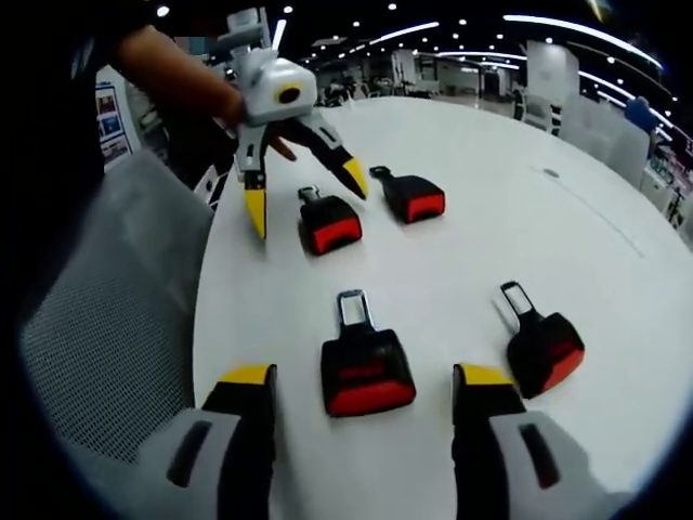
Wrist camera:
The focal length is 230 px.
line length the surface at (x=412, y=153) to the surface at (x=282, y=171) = 10 inches
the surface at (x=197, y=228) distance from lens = 11 inches
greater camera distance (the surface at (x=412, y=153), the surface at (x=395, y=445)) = The surface at (x=412, y=153)
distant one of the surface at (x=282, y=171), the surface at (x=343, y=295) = The surface at (x=282, y=171)
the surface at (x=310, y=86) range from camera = 7 inches
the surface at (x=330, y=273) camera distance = 8 inches
